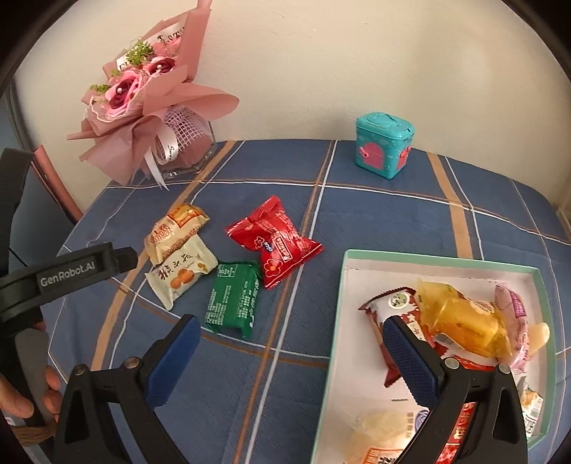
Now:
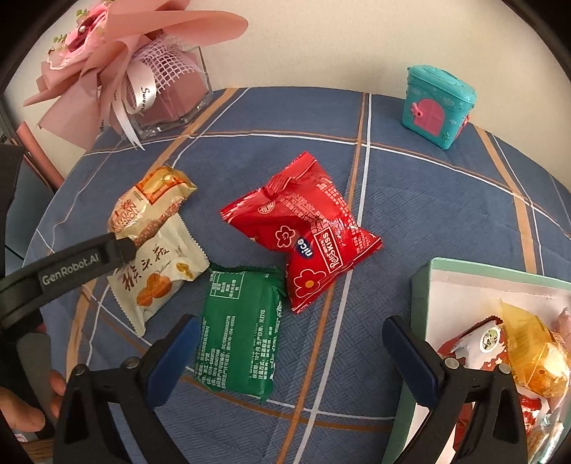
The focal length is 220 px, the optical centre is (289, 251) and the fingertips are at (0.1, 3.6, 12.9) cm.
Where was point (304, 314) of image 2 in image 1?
[272, 290]
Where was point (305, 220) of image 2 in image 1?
[268, 232]
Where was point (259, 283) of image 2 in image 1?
[245, 269]
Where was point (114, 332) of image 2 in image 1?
[147, 310]
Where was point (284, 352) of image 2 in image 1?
[259, 312]
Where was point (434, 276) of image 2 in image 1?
[350, 262]
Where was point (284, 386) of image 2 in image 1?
[258, 333]
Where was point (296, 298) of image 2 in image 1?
[266, 277]
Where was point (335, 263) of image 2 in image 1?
[287, 256]
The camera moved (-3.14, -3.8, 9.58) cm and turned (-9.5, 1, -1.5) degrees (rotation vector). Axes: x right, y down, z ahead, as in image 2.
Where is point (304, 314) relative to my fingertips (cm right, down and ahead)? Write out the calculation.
In image 1: (272, 290)
Lens distortion: small
Without the rotation = (272, 290) rotated by (9.5, -1, 1.5) degrees = (268, 253)
Disparity in y = 253 − 314 = -61 px
Pixels from centre = 253 − 251 = 2 px
Depth = (focal length × move down − pixels from centre × move ahead) ÷ disparity = (220 × (-3.8) − 2 × 9.58) ÷ (-61) = (-836 − 19.16) ÷ (-61) = -855.16 ÷ (-61) = 14.0 cm
Right of the camera ≈ 1.0 cm
Down from the camera ≈ 4.2 cm
Offset = (right, down, depth) − fingertips = (1.0, 4.2, 14.0) − (0.1, 3.6, 12.9) = (0.9, 0.6, 1.1) cm
Between the fingers? maybe
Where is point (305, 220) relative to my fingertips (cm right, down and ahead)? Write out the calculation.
In image 1: (268, 232)
Lens distortion: small
Without the rotation = (268, 232) rotated by (9.5, -1, 1.5) degrees = (264, 194)
Disparity in x = 264 − 305 = -41 px
Pixels from centre = 264 − 289 = -25 px
Depth = (focal length × move right − pixels from centre × move ahead) ÷ disparity = (220 × (-3.14) − (-25) × 9.58) ÷ (-41) = (-690.8 − (-239.5)) ÷ (-41) = -451.3 ÷ (-41) = 11.0 cm
Right of the camera = (x − centre x) × depth ÷ focal length = (305 − 289) × 11.0 ÷ 220 = 0.8 cm
Down from the camera = (y − centre y) × depth ÷ focal length = (220 − 251) × 11.0 ÷ 220 = -1.6 cm
Offset = (right, down, depth) − fingertips = (0.8, -1.6, 11.0) − (0.1, 3.6, 12.9) = (0.7, -5.2, -1.9) cm
Between the fingers? no
